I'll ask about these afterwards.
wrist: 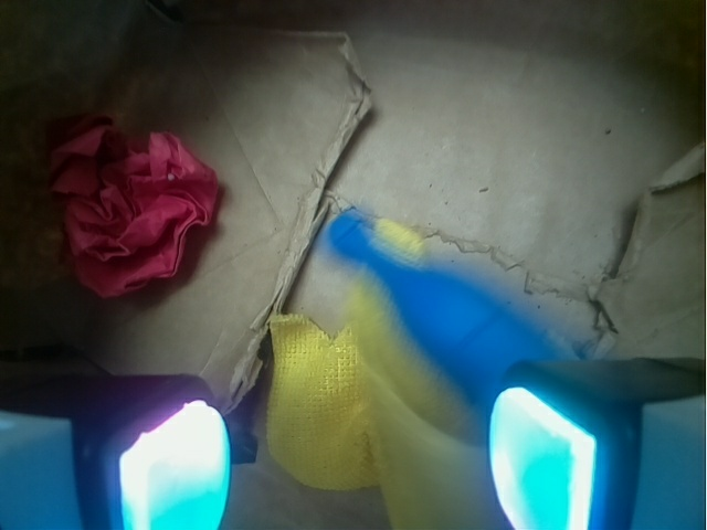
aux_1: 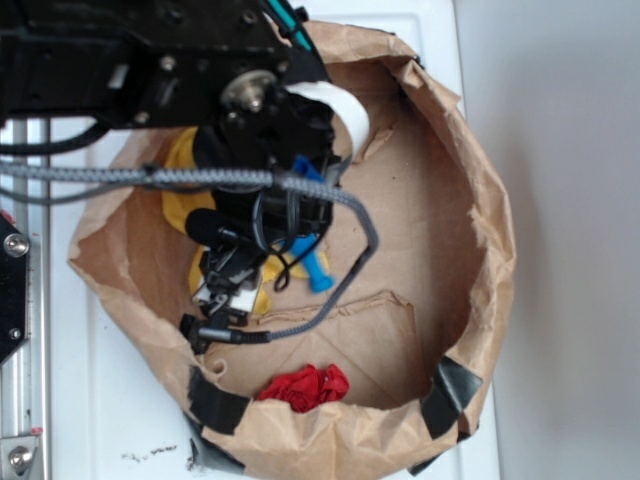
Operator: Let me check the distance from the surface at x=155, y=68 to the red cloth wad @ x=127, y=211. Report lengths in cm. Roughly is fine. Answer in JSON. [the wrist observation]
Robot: {"estimate_cm": 8}
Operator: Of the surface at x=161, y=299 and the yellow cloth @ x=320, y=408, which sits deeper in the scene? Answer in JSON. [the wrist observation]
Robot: {"estimate": "surface at x=161, y=299"}
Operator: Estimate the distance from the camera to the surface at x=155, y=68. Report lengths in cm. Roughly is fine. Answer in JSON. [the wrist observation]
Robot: {"estimate_cm": 16}
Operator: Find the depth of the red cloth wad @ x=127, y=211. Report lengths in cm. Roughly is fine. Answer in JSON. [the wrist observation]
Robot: {"estimate_cm": 12}
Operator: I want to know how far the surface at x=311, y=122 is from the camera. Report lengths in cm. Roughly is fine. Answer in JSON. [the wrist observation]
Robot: {"estimate_cm": 14}
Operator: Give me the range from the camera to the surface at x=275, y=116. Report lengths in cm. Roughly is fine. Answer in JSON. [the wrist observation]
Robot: {"estimate_cm": 15}
